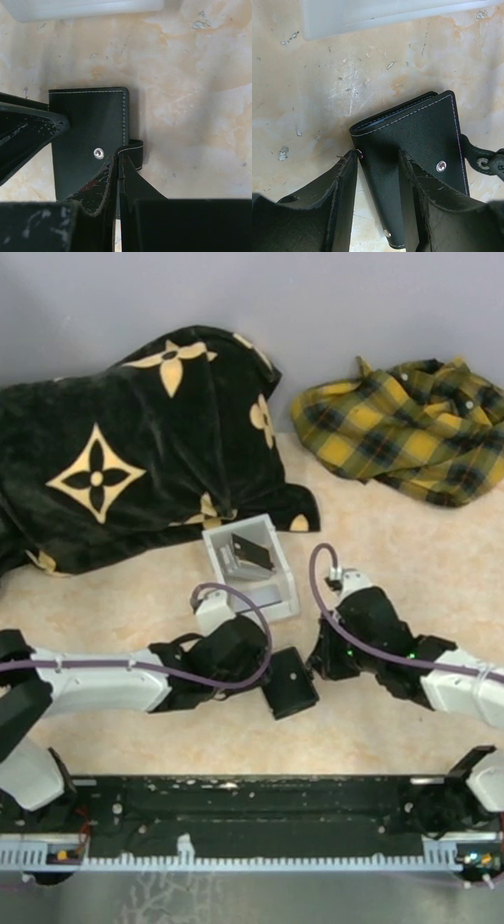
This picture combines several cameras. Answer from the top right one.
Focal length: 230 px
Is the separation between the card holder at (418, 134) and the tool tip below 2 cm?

no

